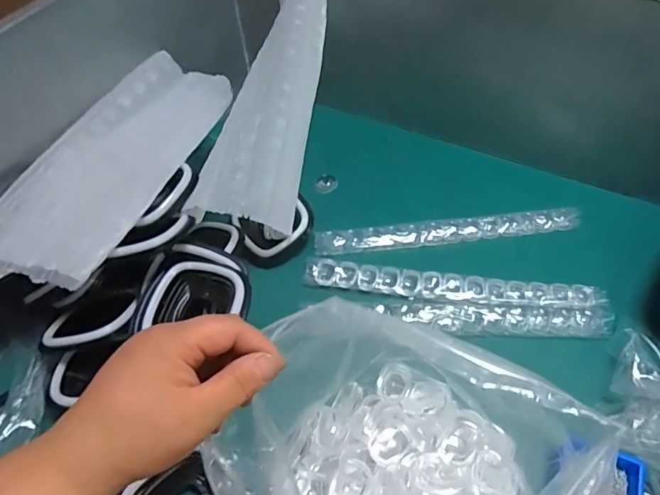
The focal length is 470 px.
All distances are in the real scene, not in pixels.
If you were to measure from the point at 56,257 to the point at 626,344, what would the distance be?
2.531 feet

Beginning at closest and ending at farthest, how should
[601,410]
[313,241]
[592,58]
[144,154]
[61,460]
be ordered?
[61,460]
[601,410]
[144,154]
[313,241]
[592,58]

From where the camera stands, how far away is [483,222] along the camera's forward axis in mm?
803

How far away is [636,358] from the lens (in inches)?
24.39

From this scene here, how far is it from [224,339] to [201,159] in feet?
1.71

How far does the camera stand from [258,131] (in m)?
0.73

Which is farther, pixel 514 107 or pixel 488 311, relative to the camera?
pixel 514 107

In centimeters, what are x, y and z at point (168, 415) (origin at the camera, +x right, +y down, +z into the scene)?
(-8.4, 8.9, 25.0)

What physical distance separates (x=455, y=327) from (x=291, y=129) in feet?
1.30

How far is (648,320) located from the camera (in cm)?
72.4

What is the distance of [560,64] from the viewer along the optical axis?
0.91m

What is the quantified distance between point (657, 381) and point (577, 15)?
69.0cm

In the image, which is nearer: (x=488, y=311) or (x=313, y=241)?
(x=488, y=311)

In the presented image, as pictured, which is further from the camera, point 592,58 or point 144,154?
point 592,58

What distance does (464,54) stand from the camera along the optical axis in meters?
0.95

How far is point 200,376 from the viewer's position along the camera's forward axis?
27.7 centimetres

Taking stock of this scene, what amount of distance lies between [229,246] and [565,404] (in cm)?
56.3

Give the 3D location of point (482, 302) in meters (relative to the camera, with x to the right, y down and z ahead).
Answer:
(0.235, 0.086, 0.695)

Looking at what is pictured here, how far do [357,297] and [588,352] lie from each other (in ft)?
1.18

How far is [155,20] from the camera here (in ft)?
2.64

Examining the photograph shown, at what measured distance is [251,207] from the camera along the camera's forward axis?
704 millimetres

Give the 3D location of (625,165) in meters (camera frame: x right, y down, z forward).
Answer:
(0.566, -0.158, 0.854)

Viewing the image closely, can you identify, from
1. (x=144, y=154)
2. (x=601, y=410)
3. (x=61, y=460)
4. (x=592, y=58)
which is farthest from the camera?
(x=592, y=58)
